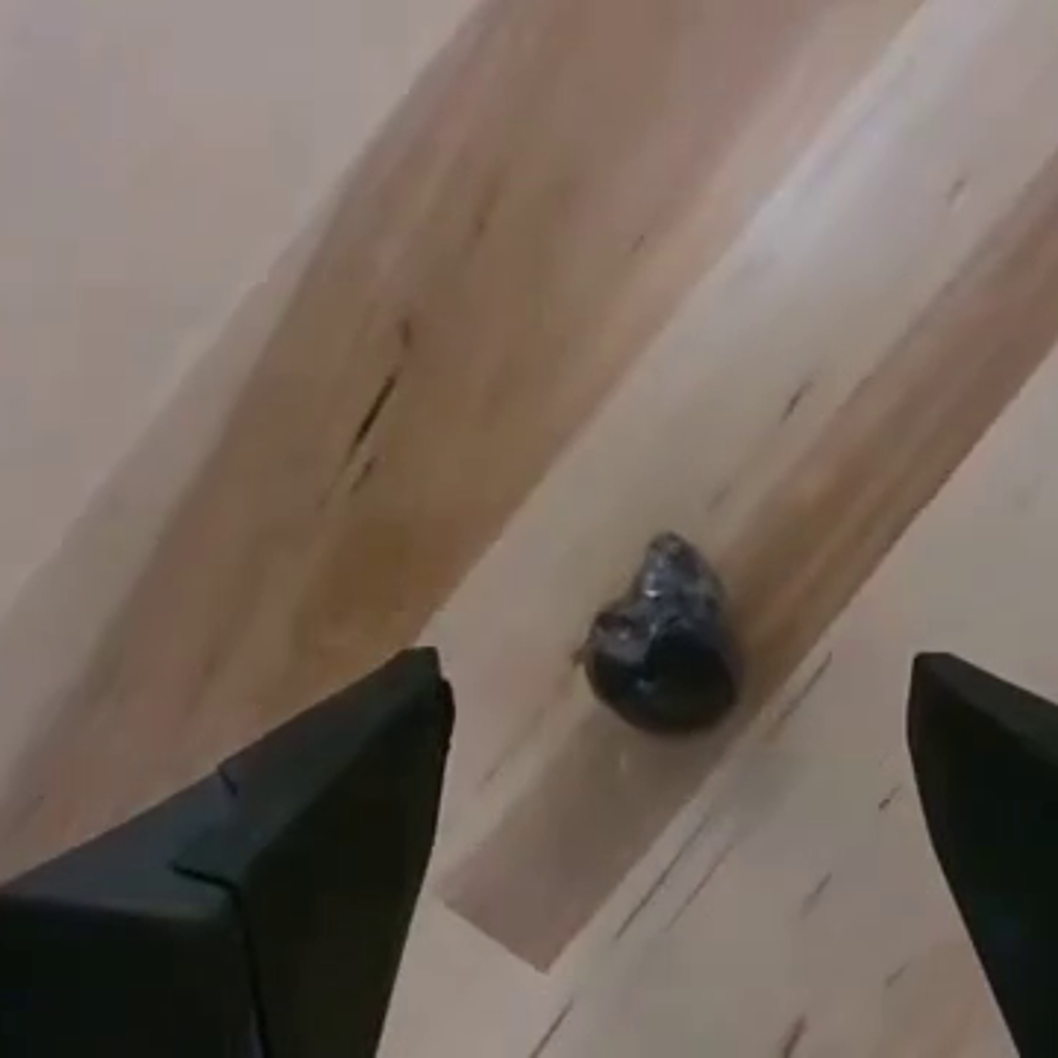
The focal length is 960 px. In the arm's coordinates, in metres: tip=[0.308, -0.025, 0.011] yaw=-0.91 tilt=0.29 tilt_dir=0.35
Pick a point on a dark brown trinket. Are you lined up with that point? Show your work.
Dark brown trinket: pixel (662, 636)
Spot straight below the gripper: (670, 675)
Error right in the picture ≈ -0.001 m
Error up in the picture ≈ 0.005 m
Picture right, in the arm's axes = (cos(yaw), sin(yaw)) = (cos(-0.91), sin(-0.91)) = (0.614, -0.790)
Picture up, in the arm's axes = (-sin(yaw), cos(yaw)) = (0.790, 0.614)
Move = error right × picture right + error up × picture up = -0.001 × (0.614, -0.790) + 0.005 × (0.790, 0.614) = (0.003, 0.004) m
Target = tip + move = (0.308, -0.025) + (0.003, 0.004) = (0.311, -0.021) m
Length of the move = √(0.003² + 0.004²) = 0.005 m
Lined up (within 0.02 m)? 0.005 < 0.02, so yes
